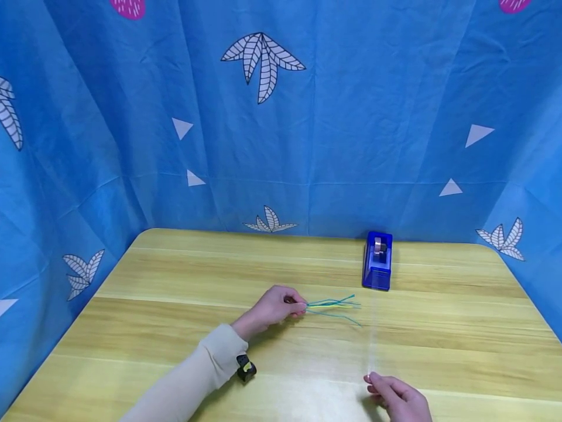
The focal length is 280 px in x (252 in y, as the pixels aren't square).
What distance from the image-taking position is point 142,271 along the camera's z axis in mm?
731

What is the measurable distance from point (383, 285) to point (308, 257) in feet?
0.679

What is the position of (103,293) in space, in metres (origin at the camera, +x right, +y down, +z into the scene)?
(-0.417, 0.216, 0.668)

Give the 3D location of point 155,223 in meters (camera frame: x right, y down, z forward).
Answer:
(-0.375, 0.041, 0.849)

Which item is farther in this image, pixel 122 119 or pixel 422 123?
pixel 122 119

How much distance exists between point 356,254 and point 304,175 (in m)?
0.293

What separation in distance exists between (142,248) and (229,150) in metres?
0.409

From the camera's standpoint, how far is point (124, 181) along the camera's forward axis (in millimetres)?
741

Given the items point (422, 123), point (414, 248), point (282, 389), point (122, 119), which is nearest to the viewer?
point (282, 389)

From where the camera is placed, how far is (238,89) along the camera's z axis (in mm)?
548

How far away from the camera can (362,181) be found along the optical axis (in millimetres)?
657

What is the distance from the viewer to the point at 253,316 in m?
0.504

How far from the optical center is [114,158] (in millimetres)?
700

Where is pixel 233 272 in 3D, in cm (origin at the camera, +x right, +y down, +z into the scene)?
(-12.3, 17.4, 73.1)

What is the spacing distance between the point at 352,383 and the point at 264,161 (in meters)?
0.512

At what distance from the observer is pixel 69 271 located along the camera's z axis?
62.8cm

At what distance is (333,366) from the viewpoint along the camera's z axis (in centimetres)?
53.2

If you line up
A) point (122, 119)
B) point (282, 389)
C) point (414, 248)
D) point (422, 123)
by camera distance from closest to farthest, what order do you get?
point (282, 389) < point (422, 123) < point (122, 119) < point (414, 248)

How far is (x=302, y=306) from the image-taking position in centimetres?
58.6

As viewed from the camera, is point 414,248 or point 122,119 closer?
point 122,119

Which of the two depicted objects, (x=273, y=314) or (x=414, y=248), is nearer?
(x=273, y=314)

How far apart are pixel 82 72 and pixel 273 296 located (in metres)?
0.623

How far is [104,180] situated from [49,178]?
0.461 feet
